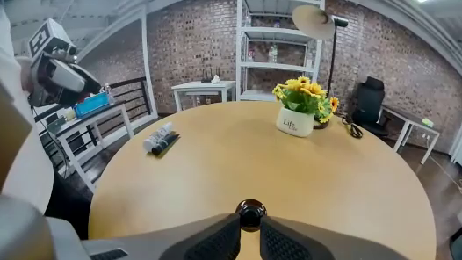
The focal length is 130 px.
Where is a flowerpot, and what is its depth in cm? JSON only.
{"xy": [294, 123], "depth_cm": 40.8}
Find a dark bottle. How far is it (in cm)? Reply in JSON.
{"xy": [249, 215], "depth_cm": 10.7}
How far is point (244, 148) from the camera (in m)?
0.35
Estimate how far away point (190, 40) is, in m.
1.93
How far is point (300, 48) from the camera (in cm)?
175.1
